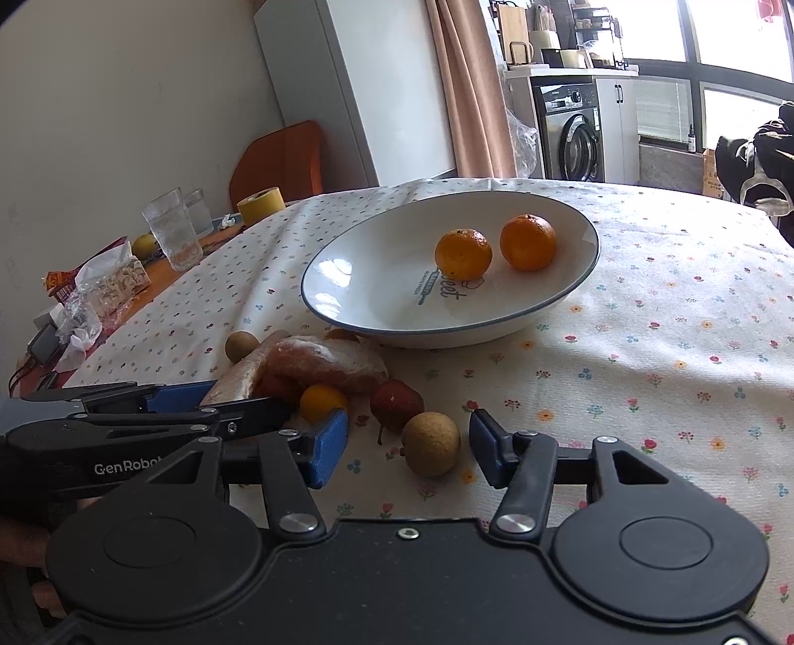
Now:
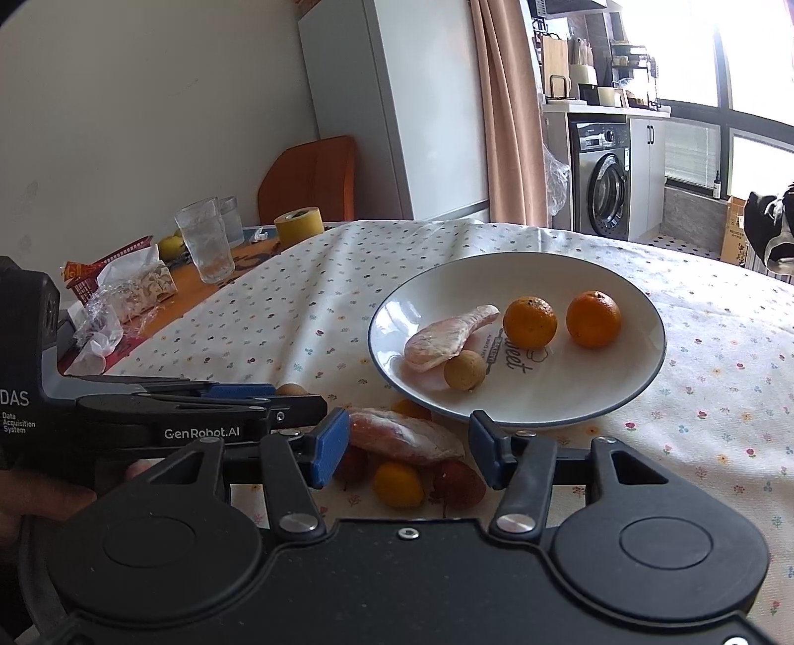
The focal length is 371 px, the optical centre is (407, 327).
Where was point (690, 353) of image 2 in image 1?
[641, 270]
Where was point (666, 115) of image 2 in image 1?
[634, 74]
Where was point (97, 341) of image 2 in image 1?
[77, 335]
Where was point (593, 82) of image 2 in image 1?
[556, 46]
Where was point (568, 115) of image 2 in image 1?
[531, 80]
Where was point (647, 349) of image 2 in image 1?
[580, 261]
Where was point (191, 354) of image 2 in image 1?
[158, 330]
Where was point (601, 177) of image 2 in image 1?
[571, 138]
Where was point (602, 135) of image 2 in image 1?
[568, 97]
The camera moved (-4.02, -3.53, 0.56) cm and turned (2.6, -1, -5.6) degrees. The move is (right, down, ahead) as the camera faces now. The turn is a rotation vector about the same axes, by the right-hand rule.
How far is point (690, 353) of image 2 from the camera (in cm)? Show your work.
In image 1: (641, 270)
Lens distortion: too large to triangulate
Estimated depth ≈ 22.8 cm
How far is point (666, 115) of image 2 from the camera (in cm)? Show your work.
In image 1: (634, 74)
Lens distortion: too large to triangulate
Estimated depth ≈ 172.0 cm
